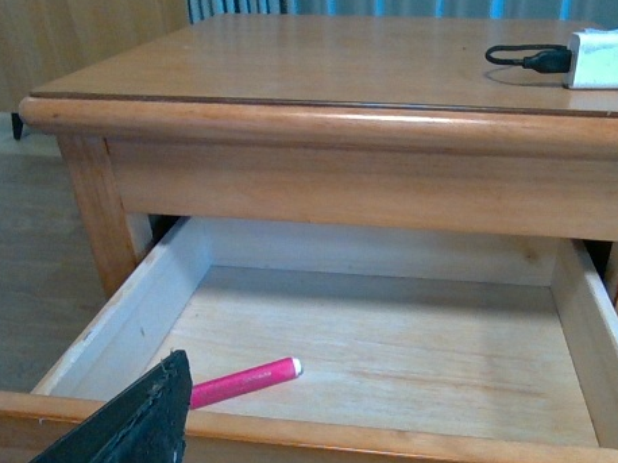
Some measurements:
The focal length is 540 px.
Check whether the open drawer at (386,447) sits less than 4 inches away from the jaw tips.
No
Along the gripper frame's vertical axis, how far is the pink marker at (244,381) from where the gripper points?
8.4 inches down
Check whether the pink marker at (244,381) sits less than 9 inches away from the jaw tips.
No
